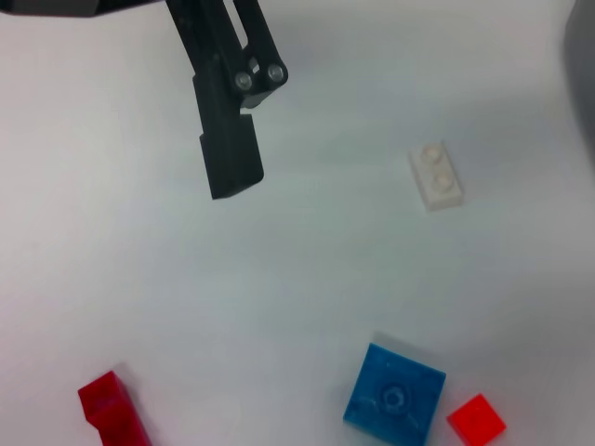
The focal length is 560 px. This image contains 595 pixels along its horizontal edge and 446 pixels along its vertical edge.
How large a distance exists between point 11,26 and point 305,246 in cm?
22.7

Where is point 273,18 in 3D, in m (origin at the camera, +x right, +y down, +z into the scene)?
(-0.017, -0.120, 0.327)

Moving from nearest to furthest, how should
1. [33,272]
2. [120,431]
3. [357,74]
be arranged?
1. [120,431]
2. [33,272]
3. [357,74]

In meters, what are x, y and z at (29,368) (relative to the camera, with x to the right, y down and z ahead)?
(-0.116, 0.060, 0.242)

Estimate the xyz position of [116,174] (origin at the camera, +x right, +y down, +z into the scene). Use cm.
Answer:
(-9.4, -2.6, 28.5)

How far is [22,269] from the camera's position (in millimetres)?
263

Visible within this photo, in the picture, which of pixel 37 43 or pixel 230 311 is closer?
pixel 230 311

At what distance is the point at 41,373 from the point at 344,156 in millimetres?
169

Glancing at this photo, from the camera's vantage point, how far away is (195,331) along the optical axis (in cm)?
24.6

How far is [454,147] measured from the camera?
0.925 ft

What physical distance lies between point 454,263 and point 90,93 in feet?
0.693

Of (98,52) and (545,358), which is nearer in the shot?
(545,358)

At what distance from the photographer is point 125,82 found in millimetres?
311

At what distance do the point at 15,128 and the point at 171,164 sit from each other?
8.9 centimetres

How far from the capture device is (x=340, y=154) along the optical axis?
0.930ft

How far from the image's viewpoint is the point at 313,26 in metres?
0.323

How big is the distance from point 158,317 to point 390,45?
0.628 ft

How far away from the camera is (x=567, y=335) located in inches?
9.34

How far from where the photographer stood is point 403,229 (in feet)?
0.862

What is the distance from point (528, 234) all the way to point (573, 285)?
0.029 meters

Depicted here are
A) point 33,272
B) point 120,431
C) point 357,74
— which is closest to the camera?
point 120,431

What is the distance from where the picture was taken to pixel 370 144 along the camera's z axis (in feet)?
0.936

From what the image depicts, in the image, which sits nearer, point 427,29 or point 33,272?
point 33,272
